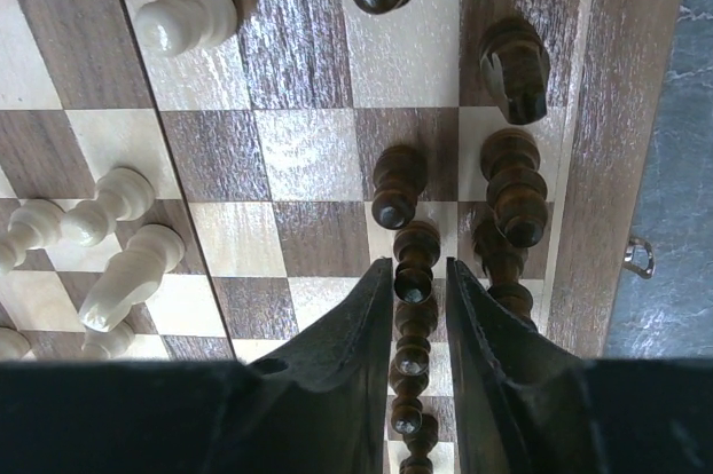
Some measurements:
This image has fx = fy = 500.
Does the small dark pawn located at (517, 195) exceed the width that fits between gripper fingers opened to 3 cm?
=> no
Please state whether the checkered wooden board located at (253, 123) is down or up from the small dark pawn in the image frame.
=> up
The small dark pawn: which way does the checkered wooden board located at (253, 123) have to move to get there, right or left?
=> right
